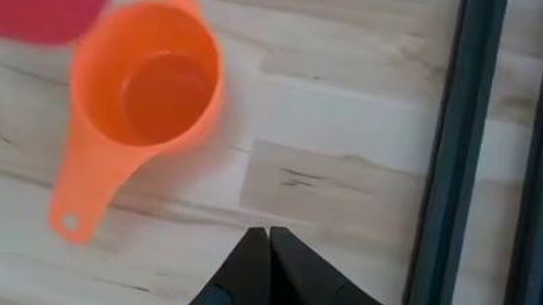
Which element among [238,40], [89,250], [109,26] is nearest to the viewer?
[109,26]

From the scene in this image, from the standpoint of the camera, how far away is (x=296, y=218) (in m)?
0.27

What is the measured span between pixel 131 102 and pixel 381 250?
183 mm

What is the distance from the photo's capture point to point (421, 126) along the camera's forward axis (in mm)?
284

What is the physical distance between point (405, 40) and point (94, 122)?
0.20 metres

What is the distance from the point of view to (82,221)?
237 mm

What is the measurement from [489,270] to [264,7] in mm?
217

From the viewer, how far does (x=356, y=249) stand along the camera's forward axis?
0.884ft

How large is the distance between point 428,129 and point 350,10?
9.3 centimetres

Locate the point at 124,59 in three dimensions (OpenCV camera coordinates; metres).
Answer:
(-0.093, -0.058, 0.267)

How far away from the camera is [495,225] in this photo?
0.892 ft

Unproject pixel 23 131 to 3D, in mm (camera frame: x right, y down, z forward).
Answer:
(-171, -15, 283)

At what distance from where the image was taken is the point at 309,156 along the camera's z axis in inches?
11.04

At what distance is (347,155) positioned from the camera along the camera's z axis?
0.921ft

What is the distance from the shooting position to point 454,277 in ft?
0.82

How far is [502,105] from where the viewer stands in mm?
286

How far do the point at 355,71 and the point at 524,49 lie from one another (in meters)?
0.10

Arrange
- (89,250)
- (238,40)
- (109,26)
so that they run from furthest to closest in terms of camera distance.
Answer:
(238,40) > (89,250) > (109,26)

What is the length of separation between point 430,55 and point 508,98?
0.05 m

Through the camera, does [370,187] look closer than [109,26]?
No

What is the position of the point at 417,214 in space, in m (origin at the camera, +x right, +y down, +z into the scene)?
(0.088, 0.038, 0.274)

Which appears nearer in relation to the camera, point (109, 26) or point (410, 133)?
point (109, 26)
